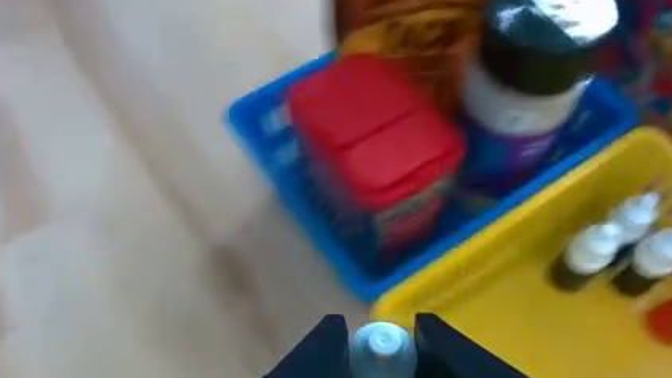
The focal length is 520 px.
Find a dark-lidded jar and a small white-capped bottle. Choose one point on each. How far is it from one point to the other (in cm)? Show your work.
Dark-lidded jar: at (551, 16), depth ~ 17.8 cm
Small white-capped bottle: at (660, 254), depth ~ 21.6 cm
Gap across the image ~ 10.2 cm
Depth gap = 21.6 - 17.8 = 3.8 cm
Total distance = sqrt(gap across the image**2 + depth gap**2) = sqrt(10.2**2 + 3.8**2) = 10.9 cm
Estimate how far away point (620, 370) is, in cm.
23.6
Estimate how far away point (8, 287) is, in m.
0.261
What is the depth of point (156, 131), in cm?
30.3
